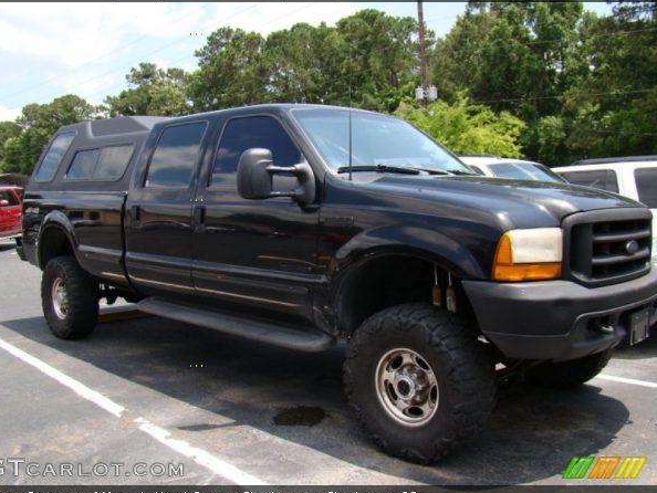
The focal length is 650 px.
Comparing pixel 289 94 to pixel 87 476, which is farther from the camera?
pixel 289 94

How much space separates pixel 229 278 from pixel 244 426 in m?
1.01

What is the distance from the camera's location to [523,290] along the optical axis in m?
3.13

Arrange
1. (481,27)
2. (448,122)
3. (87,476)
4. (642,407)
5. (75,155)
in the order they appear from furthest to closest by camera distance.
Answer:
(481,27), (448,122), (75,155), (642,407), (87,476)

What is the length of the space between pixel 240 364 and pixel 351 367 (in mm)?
2124

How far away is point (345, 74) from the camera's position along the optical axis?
5057cm

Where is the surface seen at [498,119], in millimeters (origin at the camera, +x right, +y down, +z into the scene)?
(6352, -4740, 24234)

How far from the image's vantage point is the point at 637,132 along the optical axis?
30.0 m

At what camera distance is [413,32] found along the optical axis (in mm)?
59499

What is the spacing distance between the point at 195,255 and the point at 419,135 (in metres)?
1.94

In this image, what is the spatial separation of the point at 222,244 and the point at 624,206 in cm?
258

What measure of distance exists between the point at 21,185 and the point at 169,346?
34701mm

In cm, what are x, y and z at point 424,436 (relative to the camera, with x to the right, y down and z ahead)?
(51, 101, 345)

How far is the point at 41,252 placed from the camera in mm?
6725

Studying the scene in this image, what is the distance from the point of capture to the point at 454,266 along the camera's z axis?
3305 millimetres

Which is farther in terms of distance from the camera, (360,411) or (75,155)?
(75,155)

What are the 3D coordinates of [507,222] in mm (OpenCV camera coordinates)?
(877, -117, 3185)

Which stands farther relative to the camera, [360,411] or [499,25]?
[499,25]

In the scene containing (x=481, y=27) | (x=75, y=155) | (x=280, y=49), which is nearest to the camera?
(x=75, y=155)

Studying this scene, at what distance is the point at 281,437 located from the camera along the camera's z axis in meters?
3.97

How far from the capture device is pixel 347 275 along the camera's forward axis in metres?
3.77

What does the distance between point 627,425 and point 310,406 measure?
2.08 meters

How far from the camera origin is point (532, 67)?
37.6m
